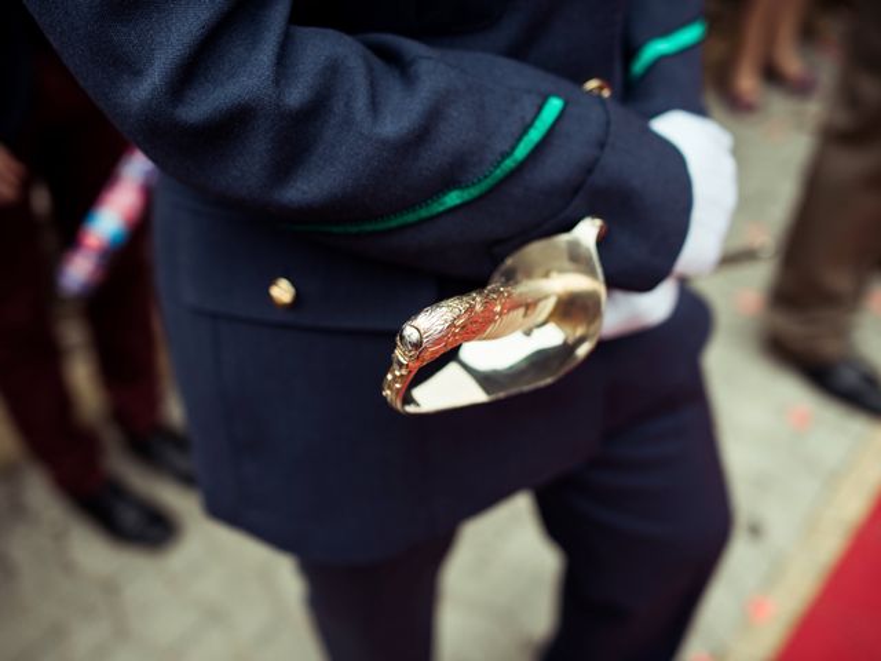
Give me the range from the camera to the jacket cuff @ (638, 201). Close to 88.3cm.
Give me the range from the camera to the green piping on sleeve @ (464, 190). Close to 84.7cm.
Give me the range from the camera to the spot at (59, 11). Close to 76.3cm.
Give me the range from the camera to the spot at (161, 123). Close to 78.3cm.
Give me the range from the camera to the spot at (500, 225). Close to 86.3cm.
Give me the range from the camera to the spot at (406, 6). Close to 87.9cm.
